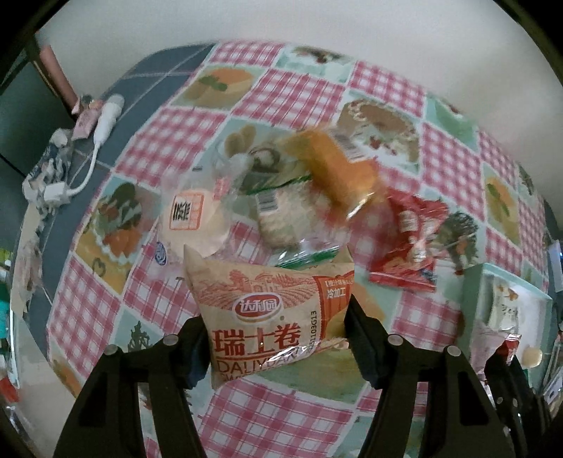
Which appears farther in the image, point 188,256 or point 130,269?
point 130,269

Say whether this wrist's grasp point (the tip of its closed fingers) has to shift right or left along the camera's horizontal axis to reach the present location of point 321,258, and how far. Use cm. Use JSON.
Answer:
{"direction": "right", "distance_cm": 3.3}

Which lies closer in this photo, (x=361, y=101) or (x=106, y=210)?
(x=106, y=210)

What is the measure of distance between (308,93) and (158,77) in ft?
1.009

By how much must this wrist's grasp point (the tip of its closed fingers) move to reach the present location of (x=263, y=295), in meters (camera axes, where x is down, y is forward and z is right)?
(-0.015, -0.052, -0.006)

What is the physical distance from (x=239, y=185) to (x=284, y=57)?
24.7 centimetres

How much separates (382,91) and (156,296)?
1.267 feet

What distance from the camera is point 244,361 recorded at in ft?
0.237

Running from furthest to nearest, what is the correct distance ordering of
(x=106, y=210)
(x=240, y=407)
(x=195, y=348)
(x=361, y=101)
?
(x=361, y=101)
(x=106, y=210)
(x=240, y=407)
(x=195, y=348)

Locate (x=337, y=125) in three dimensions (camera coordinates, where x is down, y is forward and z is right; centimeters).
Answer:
(-13.8, 22.4, 6.8)

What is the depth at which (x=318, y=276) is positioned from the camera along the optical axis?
0.309 ft

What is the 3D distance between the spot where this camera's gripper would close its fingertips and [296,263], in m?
0.046

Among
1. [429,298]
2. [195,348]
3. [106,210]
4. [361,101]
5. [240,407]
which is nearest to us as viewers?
[195,348]

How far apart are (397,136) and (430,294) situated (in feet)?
0.627

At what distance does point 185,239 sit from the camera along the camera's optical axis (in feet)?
0.460

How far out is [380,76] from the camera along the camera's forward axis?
0.237 meters

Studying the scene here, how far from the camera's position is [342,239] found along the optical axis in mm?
186

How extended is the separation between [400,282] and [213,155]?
0.224m

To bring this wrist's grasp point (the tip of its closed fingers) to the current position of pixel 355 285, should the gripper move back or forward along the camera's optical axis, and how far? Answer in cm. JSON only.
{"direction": "forward", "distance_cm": 4.3}

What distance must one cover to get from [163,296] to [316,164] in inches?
7.03

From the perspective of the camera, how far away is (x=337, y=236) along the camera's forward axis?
0.187 meters

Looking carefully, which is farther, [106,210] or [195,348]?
[106,210]

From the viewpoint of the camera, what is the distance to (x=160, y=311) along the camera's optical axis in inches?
6.57

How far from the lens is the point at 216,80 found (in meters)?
0.257

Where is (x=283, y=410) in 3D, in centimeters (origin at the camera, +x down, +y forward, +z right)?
(14.3, 14.3, 0.3)

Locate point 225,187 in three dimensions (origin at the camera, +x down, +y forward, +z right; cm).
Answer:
(-4.1, 15.6, -4.1)

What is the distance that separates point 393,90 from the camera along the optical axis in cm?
23.5
